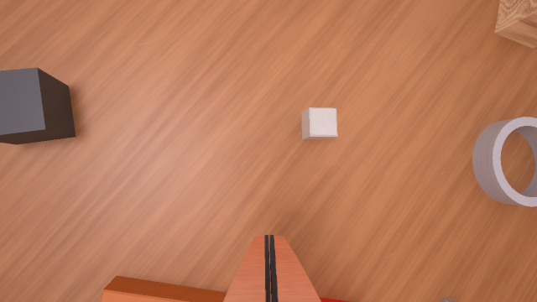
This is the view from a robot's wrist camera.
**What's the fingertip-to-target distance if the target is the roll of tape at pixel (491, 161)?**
11 inches

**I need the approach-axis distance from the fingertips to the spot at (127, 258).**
3 inches

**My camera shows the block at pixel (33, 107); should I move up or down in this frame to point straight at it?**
up

